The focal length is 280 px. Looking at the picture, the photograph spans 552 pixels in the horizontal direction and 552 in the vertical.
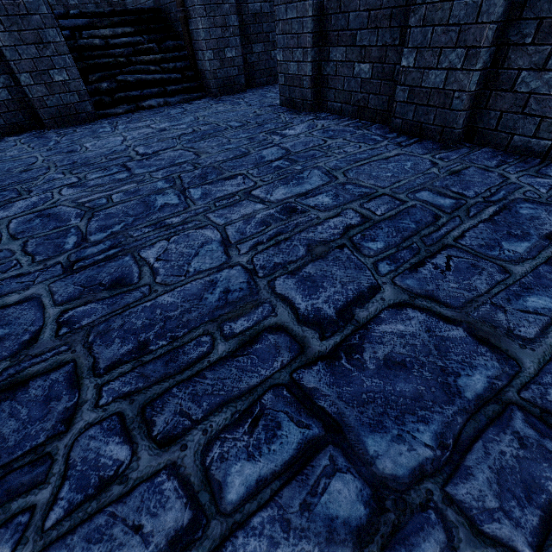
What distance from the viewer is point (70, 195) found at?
3.11m

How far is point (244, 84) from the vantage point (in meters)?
7.27

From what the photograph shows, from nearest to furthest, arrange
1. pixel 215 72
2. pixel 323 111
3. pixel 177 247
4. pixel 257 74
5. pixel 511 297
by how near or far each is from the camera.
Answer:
pixel 511 297, pixel 177 247, pixel 323 111, pixel 215 72, pixel 257 74

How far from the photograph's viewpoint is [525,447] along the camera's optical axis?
105 cm

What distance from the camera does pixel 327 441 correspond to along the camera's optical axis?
3.64 ft

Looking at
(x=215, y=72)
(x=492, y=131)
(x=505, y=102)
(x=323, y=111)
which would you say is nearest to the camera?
(x=505, y=102)

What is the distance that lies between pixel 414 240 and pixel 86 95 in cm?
702

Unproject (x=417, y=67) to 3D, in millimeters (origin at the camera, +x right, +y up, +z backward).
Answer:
(1714, 2532, -3355)

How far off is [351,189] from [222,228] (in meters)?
1.33

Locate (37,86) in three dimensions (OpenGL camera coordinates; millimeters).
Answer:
(-4516, 3585, -5227)

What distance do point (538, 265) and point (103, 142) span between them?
5.82m

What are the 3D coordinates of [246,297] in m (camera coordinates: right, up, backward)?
(-0.19, -0.14, -1.73)

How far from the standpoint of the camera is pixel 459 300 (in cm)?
159

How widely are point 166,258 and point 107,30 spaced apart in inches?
335

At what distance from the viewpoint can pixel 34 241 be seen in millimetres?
2416

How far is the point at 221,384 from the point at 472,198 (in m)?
2.57

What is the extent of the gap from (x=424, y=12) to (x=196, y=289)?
3.92m

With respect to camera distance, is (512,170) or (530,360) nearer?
(530,360)

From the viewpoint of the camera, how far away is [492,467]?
3.31 feet

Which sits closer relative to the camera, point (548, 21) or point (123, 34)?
point (548, 21)

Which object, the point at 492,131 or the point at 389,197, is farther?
the point at 492,131

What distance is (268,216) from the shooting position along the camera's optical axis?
2.45 m

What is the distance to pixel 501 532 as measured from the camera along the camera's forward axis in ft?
2.90
